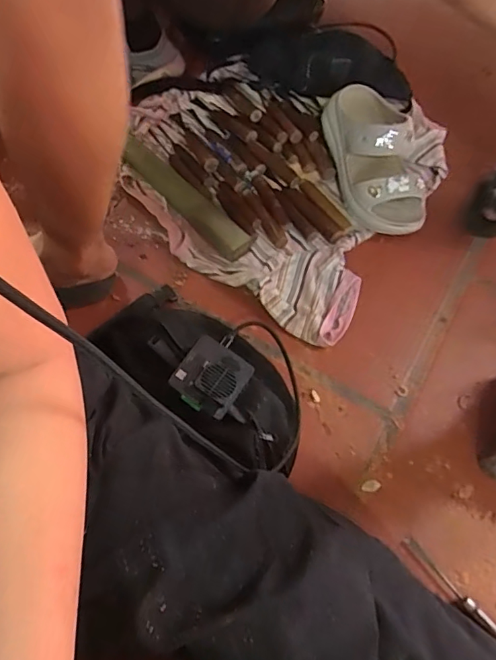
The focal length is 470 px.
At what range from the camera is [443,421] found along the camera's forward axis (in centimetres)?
63.6

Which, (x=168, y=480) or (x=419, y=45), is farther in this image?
(x=419, y=45)

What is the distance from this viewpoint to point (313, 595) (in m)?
0.371

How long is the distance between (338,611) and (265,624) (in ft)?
0.190

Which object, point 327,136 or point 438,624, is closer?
point 438,624

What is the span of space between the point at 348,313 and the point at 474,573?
331mm

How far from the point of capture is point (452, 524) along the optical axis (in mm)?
577

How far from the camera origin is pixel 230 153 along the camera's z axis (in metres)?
0.783

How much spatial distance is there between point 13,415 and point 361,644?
1.074 feet

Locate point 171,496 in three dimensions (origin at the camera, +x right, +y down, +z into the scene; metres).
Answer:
(-0.065, 0.136, 0.378)

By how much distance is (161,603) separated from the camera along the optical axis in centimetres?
36.5

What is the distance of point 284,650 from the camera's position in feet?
1.210

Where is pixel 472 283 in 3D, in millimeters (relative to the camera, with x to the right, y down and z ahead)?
(306, -64, 729)

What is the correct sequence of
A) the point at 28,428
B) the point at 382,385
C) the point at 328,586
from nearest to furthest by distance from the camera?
the point at 28,428
the point at 328,586
the point at 382,385

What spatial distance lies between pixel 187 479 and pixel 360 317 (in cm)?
38.5

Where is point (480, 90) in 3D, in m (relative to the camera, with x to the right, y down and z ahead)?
(0.427, -0.452, 0.986)

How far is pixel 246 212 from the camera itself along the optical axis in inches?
28.80

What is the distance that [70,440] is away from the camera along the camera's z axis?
0.836 ft

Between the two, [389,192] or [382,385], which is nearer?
[382,385]

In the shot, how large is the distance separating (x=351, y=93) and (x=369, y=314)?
1.162ft

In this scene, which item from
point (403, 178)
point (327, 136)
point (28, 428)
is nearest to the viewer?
point (28, 428)

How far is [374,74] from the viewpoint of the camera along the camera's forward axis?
828 millimetres

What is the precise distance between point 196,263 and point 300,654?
48.9 centimetres
